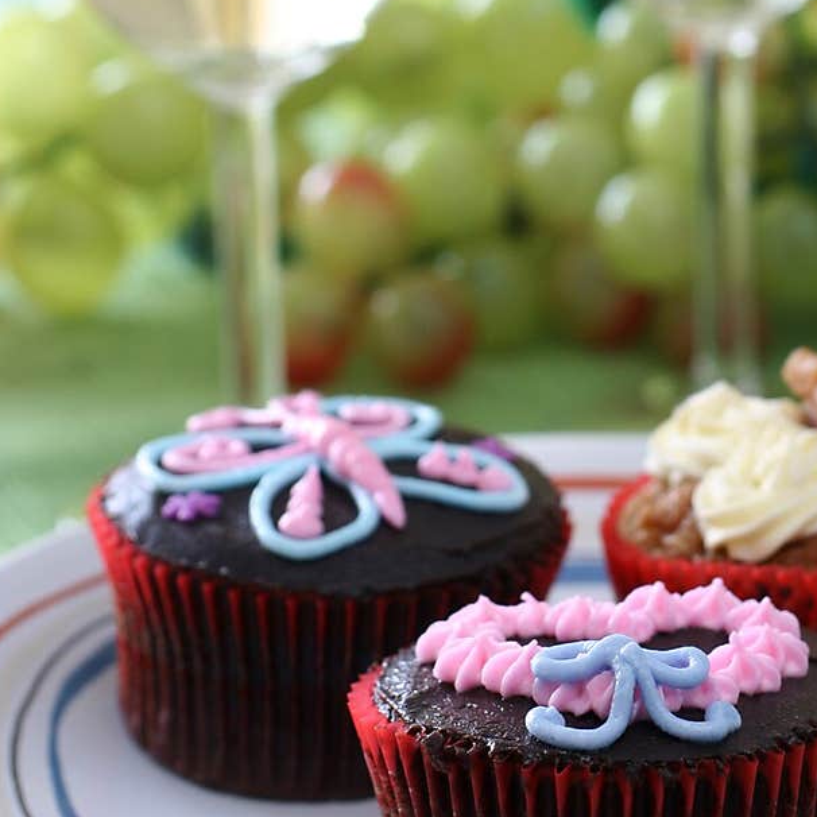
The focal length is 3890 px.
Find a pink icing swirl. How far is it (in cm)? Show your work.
Pixel: (641, 618)
Edge pixels: (415, 647), (806, 643)
Span in the image = √((806 − 415)² + (647 − 643)²) = 391 px
True span ≈ 5.0 cm
Depth = focal length × true span / span in the image = 3890 × 5.0 / 391 = 49.7 cm
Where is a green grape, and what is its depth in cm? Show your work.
Pixel: (59, 243)
Edge pixels: (23, 181), (96, 305)
Span in the image = √((96 − 23)² + (305 − 181)²) = 144 px
True span ≈ 2.8 cm
Depth = focal length × true span / span in the image = 3890 × 2.8 / 144 = 75.6 cm
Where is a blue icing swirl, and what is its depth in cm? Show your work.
Pixel: (336, 460)
Edge pixels: (136, 456), (526, 483)
Span in the image = √((526 − 136)² + (483 − 456)²) = 391 px
True span ≈ 5.6 cm
Depth = focal length × true span / span in the image = 3890 × 5.6 / 391 = 55.7 cm
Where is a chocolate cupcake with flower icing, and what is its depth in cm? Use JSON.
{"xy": [616, 800], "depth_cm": 47.6}
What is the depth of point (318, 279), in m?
0.729
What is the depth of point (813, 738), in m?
0.483
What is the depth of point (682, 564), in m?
0.543
